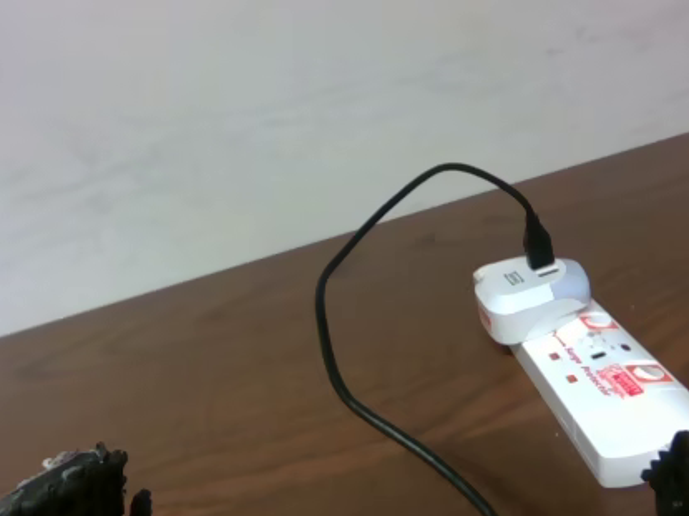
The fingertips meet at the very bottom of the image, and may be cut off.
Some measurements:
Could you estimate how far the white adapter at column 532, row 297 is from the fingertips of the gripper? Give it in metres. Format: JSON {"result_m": 0.260}
